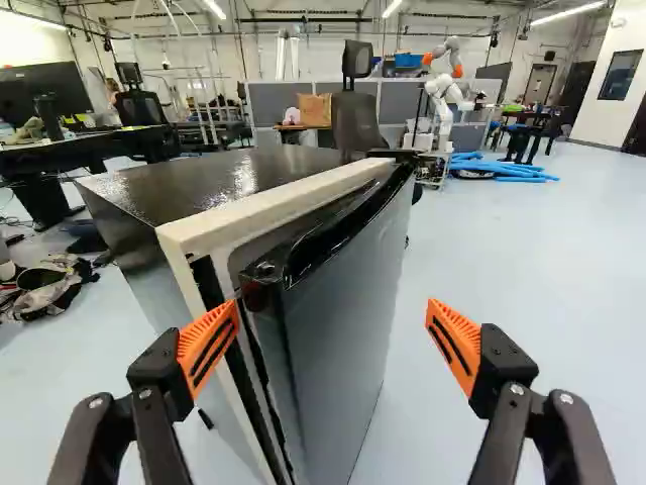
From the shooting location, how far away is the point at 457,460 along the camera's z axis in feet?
2.22

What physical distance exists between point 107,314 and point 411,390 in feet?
4.89

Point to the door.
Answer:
[339, 293]

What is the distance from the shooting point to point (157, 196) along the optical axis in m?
0.29

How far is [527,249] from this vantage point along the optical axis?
1690 mm

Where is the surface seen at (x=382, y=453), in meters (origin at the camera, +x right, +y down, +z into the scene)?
(0.146, 0.590, 0.700)

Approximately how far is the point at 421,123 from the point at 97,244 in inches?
138.72

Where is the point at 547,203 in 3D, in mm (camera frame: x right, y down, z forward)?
(2226, -501, 2456)

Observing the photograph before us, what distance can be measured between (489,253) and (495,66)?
24.543ft

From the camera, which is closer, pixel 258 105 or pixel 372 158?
pixel 372 158

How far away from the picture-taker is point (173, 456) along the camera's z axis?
0.267ft

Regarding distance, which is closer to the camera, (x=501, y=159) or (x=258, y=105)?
(x=258, y=105)

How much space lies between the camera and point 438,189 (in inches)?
116.81

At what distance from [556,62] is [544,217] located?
7.15 meters

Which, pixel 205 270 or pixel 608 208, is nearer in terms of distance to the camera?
pixel 205 270

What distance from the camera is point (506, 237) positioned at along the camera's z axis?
6.029 feet

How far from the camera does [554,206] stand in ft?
7.82

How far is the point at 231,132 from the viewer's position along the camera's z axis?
5.29m
